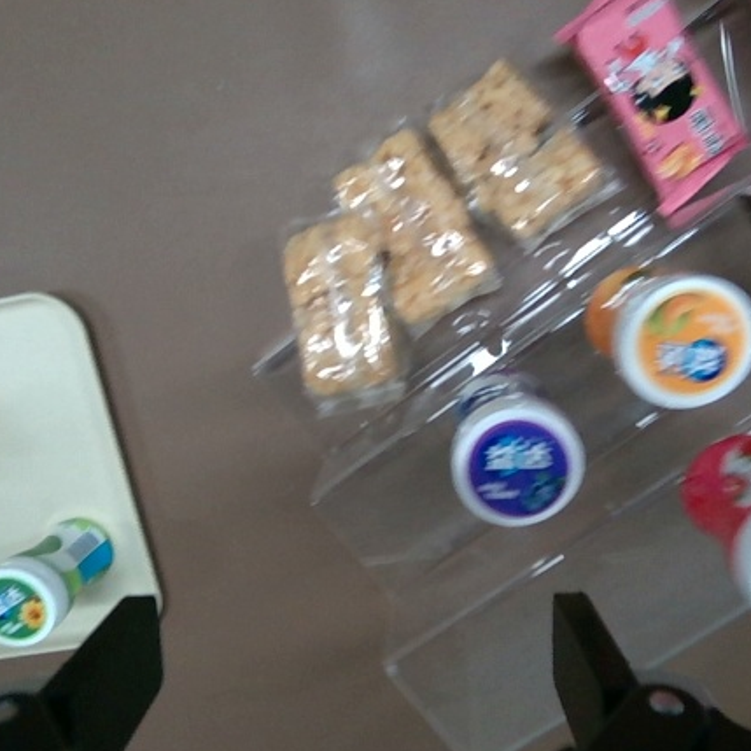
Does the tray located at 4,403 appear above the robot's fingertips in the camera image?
Yes.
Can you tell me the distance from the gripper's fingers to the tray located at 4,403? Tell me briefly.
It measures 43.1 cm.
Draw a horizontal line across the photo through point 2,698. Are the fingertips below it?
No.
